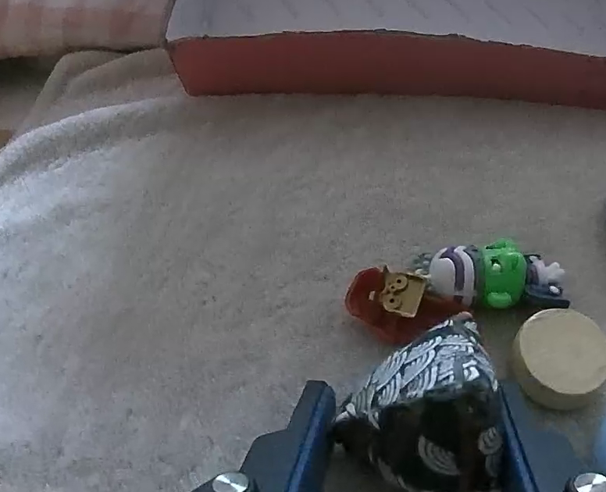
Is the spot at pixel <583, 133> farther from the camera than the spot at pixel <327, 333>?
Yes.
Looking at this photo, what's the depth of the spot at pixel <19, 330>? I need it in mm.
157
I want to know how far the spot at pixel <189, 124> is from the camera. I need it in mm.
235
